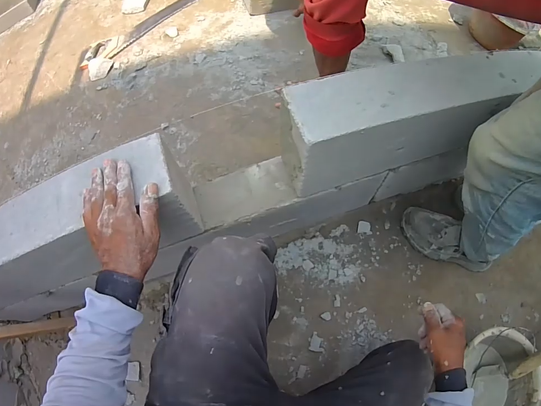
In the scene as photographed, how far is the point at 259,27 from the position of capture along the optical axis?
1.00 metres

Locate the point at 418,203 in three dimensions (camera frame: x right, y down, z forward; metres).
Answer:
(0.391, -0.006, 0.849)

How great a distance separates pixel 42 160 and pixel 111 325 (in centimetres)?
80.0

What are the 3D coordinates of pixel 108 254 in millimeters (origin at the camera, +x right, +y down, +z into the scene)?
(-194, 58, 375)

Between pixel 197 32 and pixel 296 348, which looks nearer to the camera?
pixel 296 348

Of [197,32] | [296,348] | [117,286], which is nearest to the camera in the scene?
[117,286]

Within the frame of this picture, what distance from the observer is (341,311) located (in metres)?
0.76

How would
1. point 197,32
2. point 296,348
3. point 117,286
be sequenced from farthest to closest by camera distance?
point 197,32 → point 296,348 → point 117,286

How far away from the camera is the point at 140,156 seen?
0.43 meters

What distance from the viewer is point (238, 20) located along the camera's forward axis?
1.01 metres

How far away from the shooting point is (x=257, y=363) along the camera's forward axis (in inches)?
15.64

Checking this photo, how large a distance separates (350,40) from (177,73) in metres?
0.58

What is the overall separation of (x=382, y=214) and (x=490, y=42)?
0.77 metres

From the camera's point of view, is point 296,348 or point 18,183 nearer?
point 296,348

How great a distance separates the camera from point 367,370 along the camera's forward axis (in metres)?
0.51

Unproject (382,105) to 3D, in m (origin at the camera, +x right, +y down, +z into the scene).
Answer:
(0.155, -0.138, 0.450)

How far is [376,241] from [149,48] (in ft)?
2.93

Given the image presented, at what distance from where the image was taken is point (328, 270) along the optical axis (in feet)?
2.58

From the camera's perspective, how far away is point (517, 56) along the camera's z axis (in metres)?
0.48

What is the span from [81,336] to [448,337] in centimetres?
48.1

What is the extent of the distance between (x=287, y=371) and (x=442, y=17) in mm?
1269

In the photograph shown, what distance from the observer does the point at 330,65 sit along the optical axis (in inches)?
24.93
